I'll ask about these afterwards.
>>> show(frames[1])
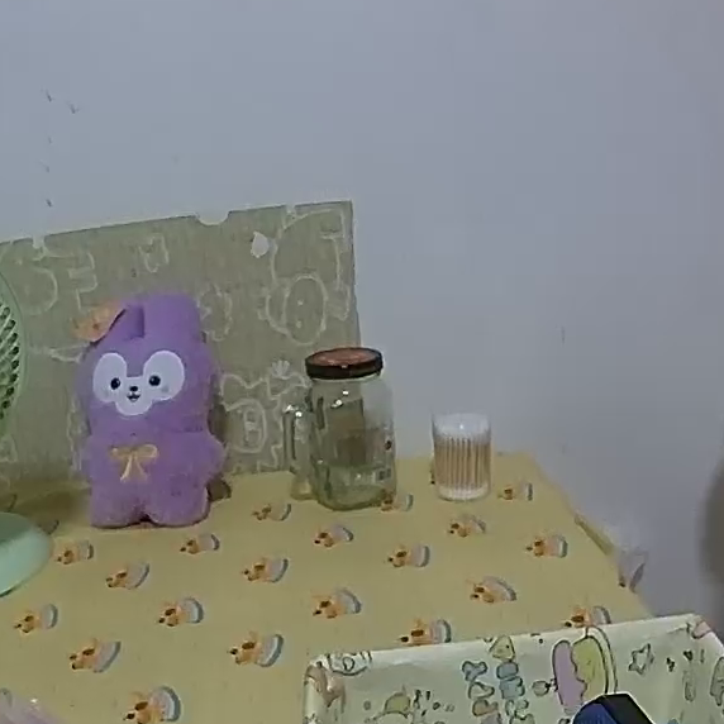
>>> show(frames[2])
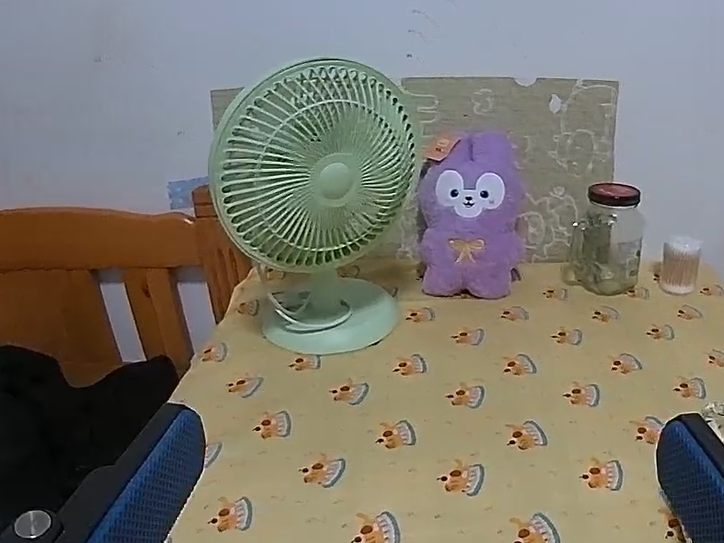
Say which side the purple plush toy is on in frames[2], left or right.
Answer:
right
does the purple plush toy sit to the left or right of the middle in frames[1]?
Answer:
left
